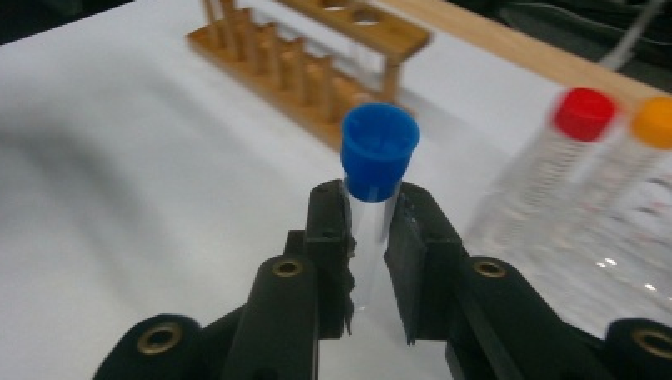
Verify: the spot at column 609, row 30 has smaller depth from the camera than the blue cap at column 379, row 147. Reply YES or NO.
NO
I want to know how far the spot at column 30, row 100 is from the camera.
328 mm from the camera.
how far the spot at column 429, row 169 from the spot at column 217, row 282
Just about 174 mm.
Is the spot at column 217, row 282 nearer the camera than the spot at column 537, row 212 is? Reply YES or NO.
NO
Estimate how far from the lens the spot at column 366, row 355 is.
It's roughly 200 mm from the lens.
